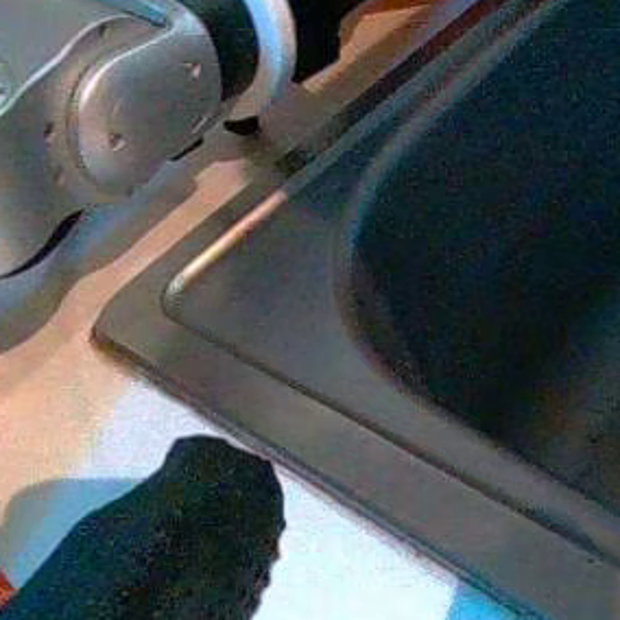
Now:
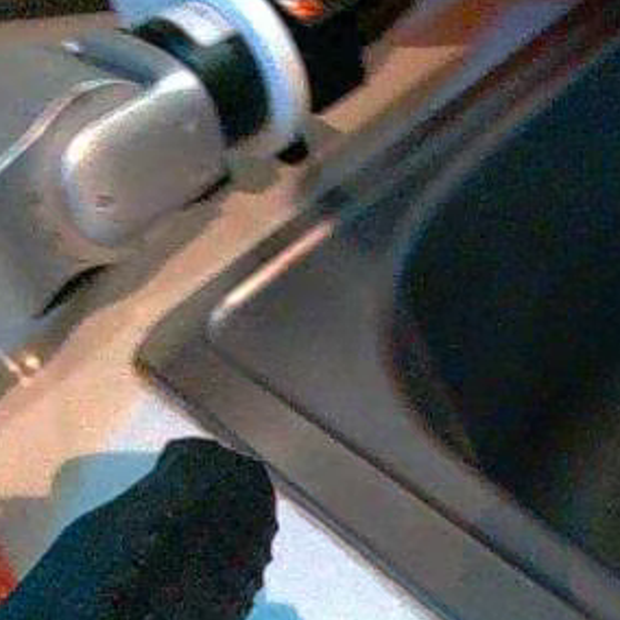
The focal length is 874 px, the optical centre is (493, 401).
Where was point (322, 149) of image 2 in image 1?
[273, 123]
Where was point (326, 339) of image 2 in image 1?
[286, 300]
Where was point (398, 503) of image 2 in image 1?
[368, 446]
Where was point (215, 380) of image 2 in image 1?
[176, 348]
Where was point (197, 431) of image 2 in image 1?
[162, 398]
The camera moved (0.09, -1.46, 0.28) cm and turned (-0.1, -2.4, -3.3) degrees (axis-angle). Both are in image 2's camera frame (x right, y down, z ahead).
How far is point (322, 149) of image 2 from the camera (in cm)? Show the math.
Match in image 1: (273, 123)
Lens distortion: small
Without the rotation = (273, 123) rotated by (0.1, 2.4, 3.3) degrees = (328, 113)
Disparity in y = 113 - 149 = -36 px
Pixels from centre = 113 - 401 = -288 px
Depth = (focal length * move down - pixels from centre * move ahead) / disparity = (874 * (-1.46) - (-288) * 0.28) / (-36) = (-1276.04 - (-80.64)) / (-36) = -1195.4 / (-36) = 33.2 cm
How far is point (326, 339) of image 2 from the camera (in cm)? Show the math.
Match in image 1: (286, 300)
Lens distortion: small
Without the rotation = (286, 300) rotated by (0.1, 2.4, 3.3) degrees = (330, 289)
Disparity in y = 289 - 339 = -50 px
Pixels from centre = 289 - 401 = -112 px
Depth = (focal length * move down - pixels from centre * move ahead) / disparity = (874 * (-1.46) - (-112) * 0.28) / (-50) = (-1276.04 - (-31.36)) / (-50) = -1244.68 / (-50) = 24.9 cm
